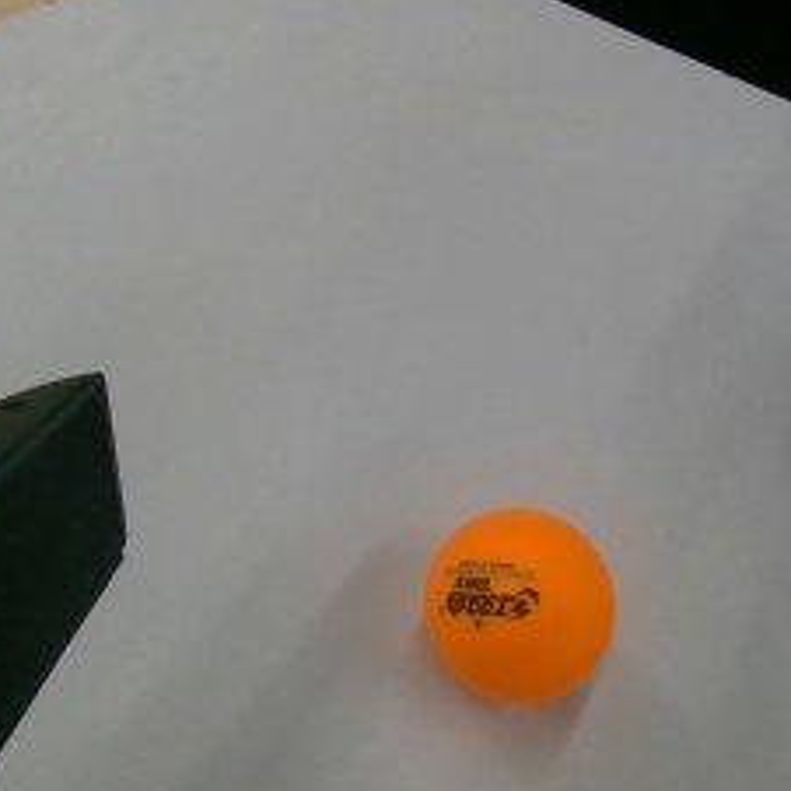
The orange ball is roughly 38 mm across.
